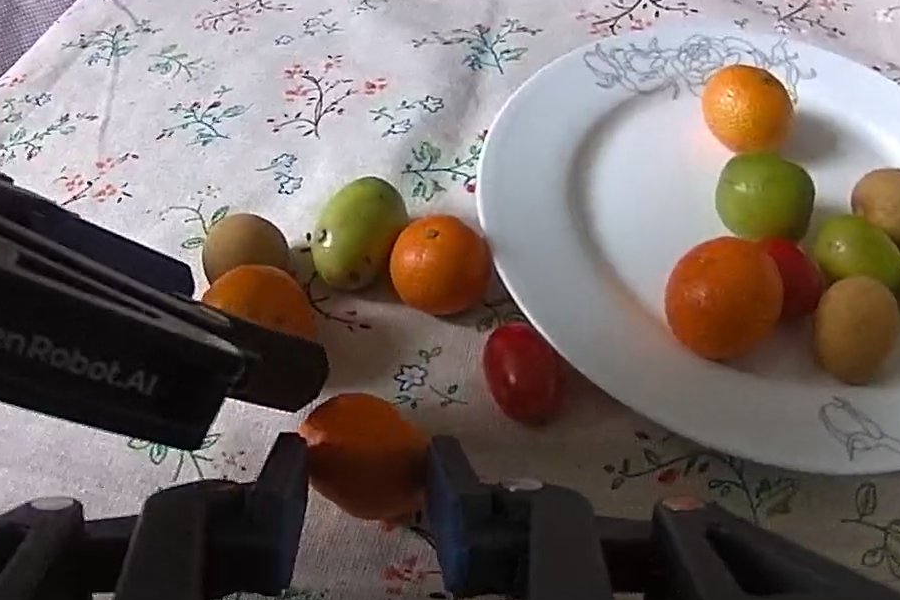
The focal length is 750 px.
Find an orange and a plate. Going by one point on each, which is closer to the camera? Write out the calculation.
Orange: at (366, 454), depth ~ 13.5 cm
Plate: at (580, 204), depth ~ 23.0 cm
Depths: 13.5 < 23.0
Answer: orange
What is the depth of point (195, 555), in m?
0.077
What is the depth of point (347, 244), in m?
0.217
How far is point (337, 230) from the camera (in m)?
0.219
